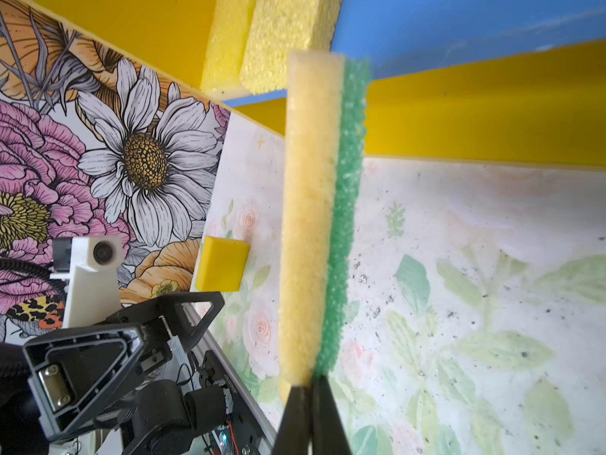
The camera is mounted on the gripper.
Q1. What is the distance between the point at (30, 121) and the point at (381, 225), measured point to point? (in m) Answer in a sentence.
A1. In the real scene, the point at (30, 121) and the point at (381, 225) are separated by 0.567 m, point to point.

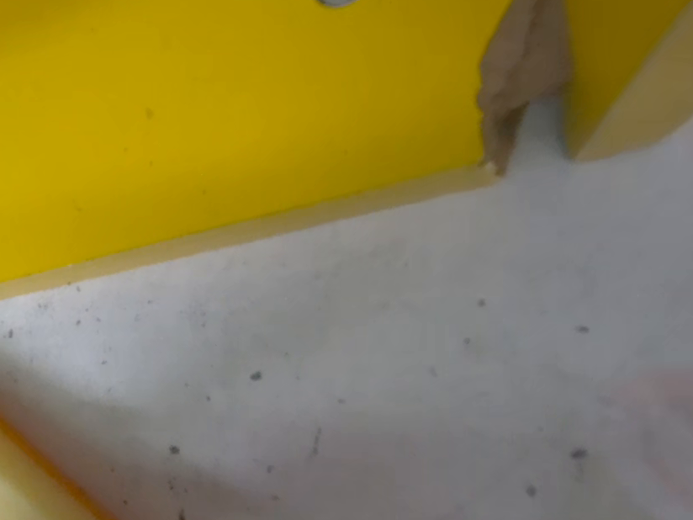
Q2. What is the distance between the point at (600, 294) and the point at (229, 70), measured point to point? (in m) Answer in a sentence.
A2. In the real scene, the point at (600, 294) and the point at (229, 70) are separated by 0.071 m, point to point.

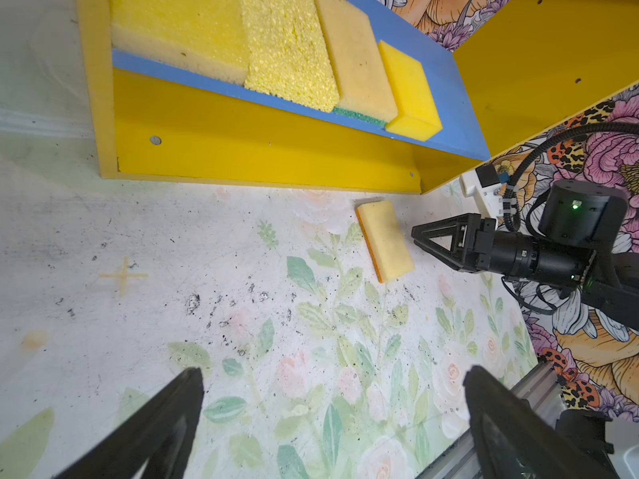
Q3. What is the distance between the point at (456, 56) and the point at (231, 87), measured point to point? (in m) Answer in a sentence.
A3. In the real scene, the point at (456, 56) and the point at (231, 87) are separated by 0.462 m, point to point.

